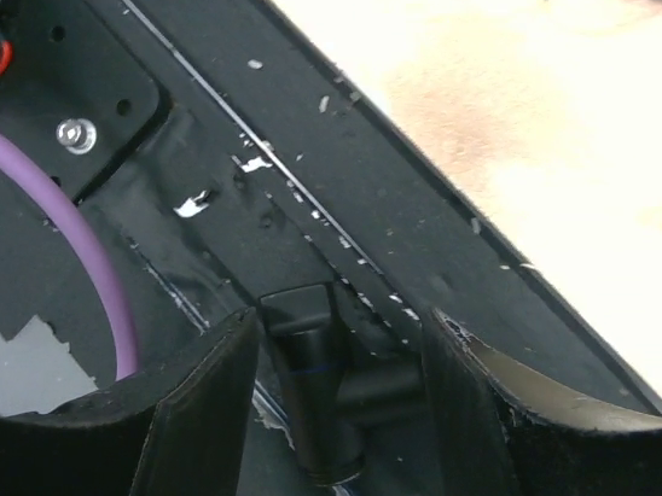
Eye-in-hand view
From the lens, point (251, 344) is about 137 mm away.
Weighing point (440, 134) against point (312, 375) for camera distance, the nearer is point (312, 375).
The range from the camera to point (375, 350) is 166 mm.
